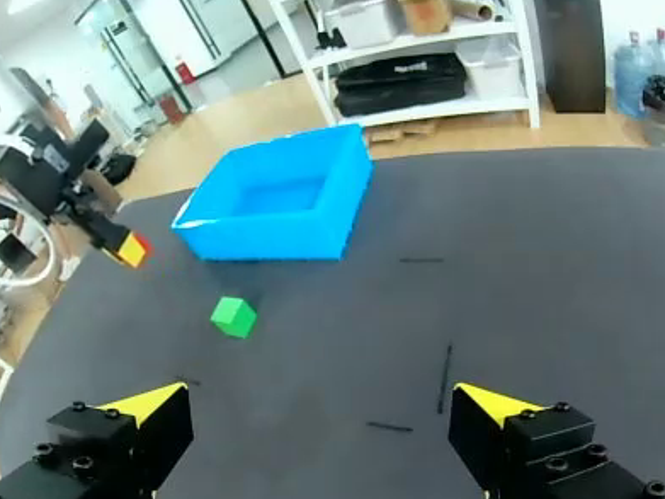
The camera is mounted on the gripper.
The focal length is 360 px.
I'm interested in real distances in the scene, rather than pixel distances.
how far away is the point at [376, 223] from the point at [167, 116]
4504 millimetres.
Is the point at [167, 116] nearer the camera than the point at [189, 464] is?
No.
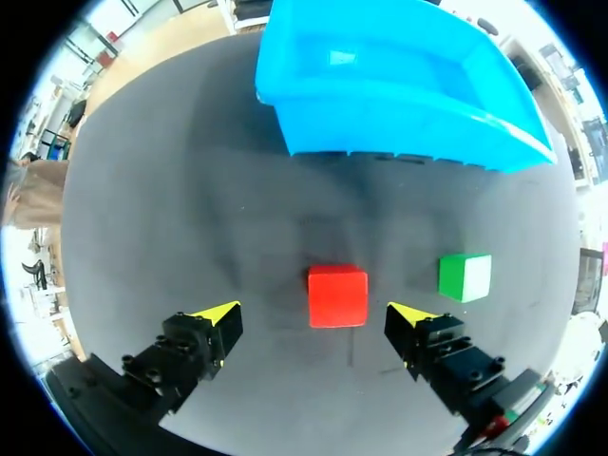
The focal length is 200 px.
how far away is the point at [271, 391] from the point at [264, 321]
65 millimetres.
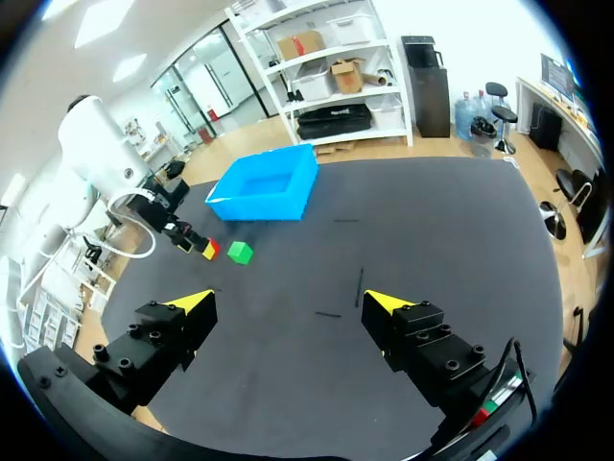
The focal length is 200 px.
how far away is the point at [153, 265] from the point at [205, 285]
274 millimetres.
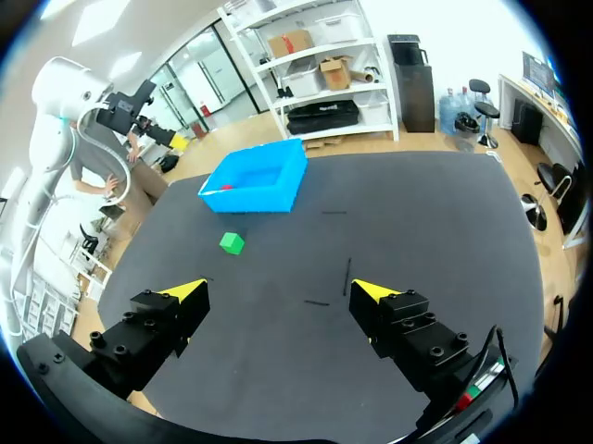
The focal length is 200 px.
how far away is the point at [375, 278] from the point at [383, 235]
73 millimetres.
